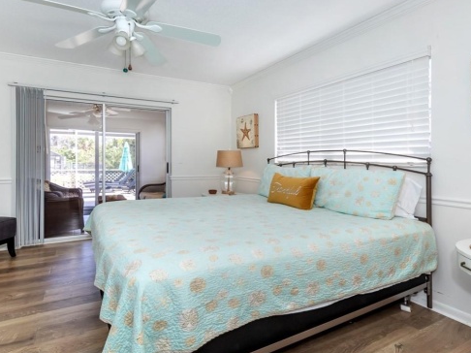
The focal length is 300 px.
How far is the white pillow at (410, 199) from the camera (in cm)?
245.9
